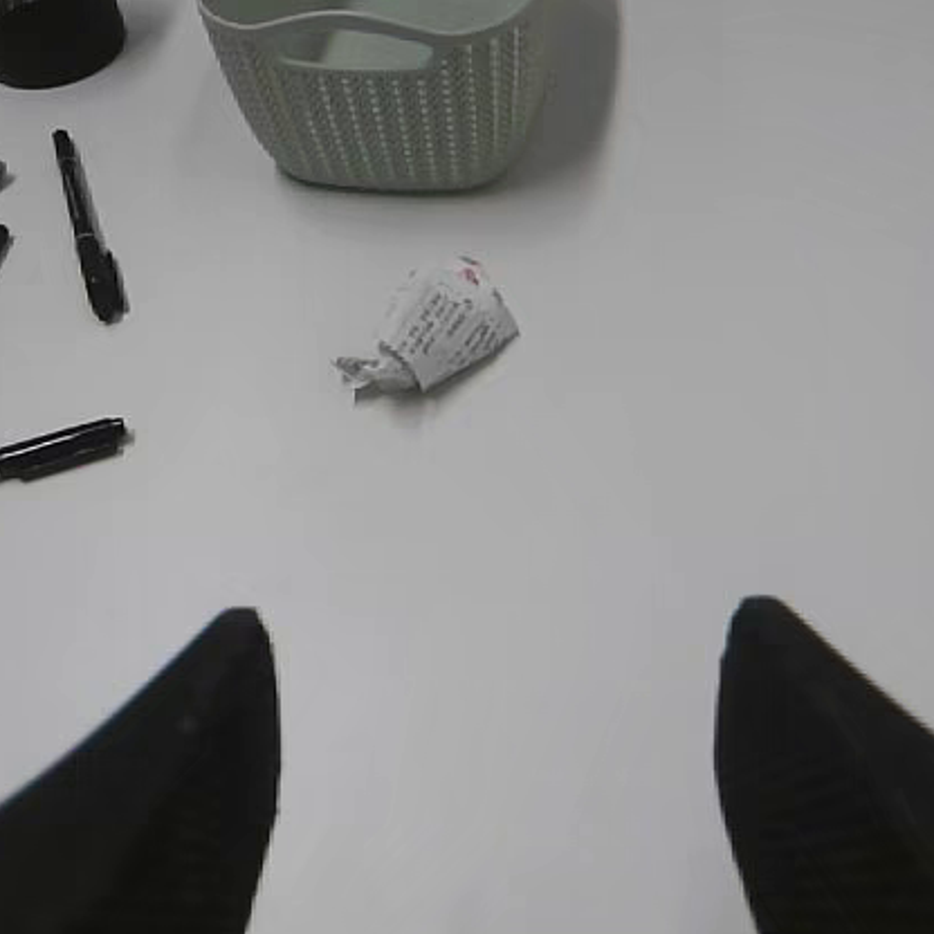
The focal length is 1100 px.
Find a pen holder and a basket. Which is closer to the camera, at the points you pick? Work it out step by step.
Pen holder: pixel (41, 19), depth: about 56.3 cm
Basket: pixel (380, 75), depth: about 45.5 cm
Depths: 45.5 < 56.3
Closer: basket
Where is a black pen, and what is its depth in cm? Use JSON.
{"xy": [99, 270], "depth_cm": 48.2}
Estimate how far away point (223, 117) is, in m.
0.56
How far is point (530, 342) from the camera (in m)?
0.45
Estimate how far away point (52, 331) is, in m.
0.47
